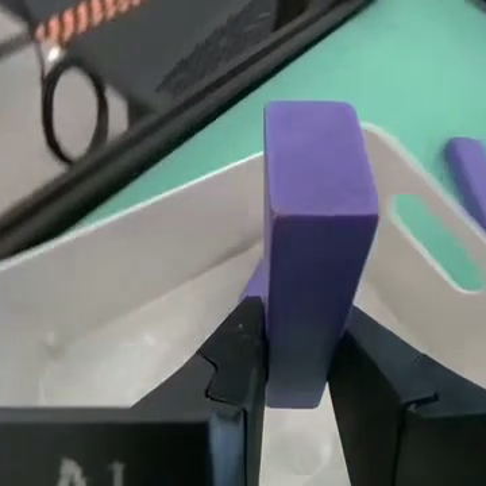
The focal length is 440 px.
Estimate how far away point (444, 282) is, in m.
0.210
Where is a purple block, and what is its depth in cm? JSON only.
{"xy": [321, 195], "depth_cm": 6.0}
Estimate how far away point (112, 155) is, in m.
0.245
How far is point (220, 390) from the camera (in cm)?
6.3
